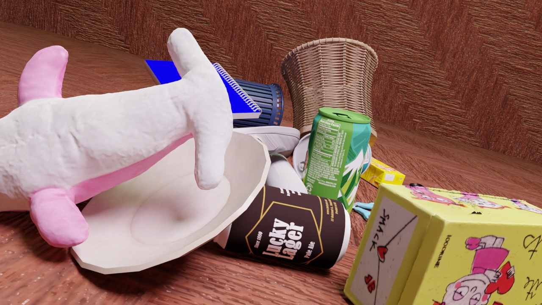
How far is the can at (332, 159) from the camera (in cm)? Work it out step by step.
Edges: (344, 109), (326, 197)
Actual size: about 13.1 cm
Size in pixels = sqrt((344 - 326)^2 + (197 - 109)^2) = 90 px
Focal length: about 390 px
Depth = focal length * actual size / size in pixels = 390 * 13.1 / 90 = 56.8 cm
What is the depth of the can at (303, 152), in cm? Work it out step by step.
Edges: (292, 157), (371, 151)
Actual size: about 14.8 cm
Size in pixels = sqrt((371 - 292)^2 + (157 - 151)^2) = 79 px
Depth = focal length * actual size / size in pixels = 390 * 14.8 / 79 = 73.1 cm
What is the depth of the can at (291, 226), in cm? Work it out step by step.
Edges: (223, 230), (344, 252)
Actual size: about 12.7 cm
Size in pixels = sqrt((344 - 223)^2 + (252 - 230)^2) = 123 px
Depth = focal length * actual size / size in pixels = 390 * 12.7 / 123 = 40.3 cm
